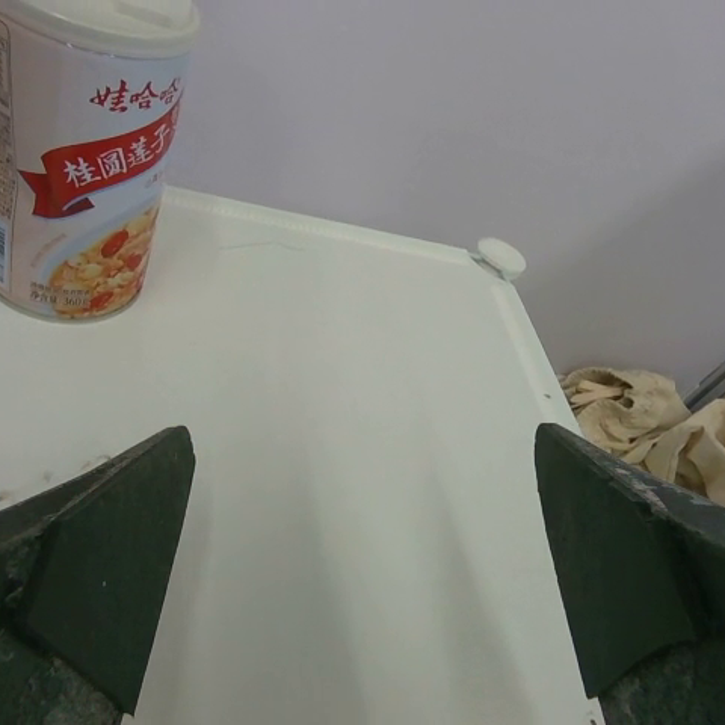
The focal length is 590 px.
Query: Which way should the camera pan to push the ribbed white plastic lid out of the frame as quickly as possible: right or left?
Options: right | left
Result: right
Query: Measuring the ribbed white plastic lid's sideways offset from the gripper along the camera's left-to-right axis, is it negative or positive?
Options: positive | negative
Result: negative
